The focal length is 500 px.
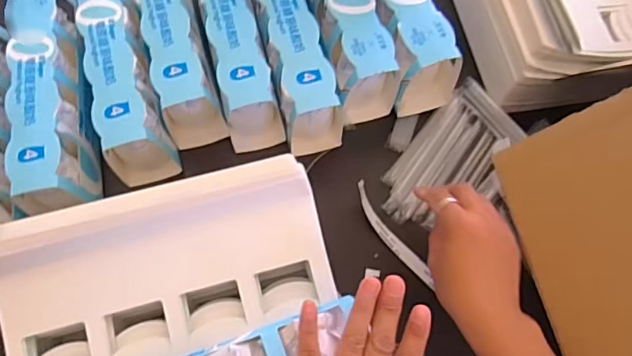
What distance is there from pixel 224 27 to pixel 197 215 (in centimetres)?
22.9

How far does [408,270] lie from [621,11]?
1.261ft

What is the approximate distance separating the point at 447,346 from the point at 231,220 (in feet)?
0.81

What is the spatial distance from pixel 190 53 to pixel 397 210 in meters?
0.28

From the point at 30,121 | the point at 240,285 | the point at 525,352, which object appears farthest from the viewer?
the point at 30,121

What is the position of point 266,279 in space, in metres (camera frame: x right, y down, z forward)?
(-0.047, 0.094, 0.458)

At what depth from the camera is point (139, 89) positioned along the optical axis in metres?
0.52

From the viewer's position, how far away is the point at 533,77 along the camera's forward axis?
56.1 cm

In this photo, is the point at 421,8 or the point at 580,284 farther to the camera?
the point at 421,8

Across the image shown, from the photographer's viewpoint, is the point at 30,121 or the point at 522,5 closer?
the point at 30,121

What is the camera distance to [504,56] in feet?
1.92

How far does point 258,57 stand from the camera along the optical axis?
1.728 ft

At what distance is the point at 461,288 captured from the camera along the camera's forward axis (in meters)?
0.41

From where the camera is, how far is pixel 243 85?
0.51 m

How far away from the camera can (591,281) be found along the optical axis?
1.616 feet

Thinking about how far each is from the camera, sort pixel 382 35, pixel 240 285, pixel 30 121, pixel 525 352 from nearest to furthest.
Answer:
pixel 525 352
pixel 240 285
pixel 30 121
pixel 382 35

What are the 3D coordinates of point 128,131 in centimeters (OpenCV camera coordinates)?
(-18.8, -4.6, 49.0)

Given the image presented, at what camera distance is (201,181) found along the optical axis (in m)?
0.43

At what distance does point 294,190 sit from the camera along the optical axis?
1.446 feet

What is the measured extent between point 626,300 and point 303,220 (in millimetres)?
298

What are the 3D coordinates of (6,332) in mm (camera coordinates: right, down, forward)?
(-252, 126, 393)

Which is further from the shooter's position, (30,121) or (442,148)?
(442,148)

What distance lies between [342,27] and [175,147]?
0.764 ft
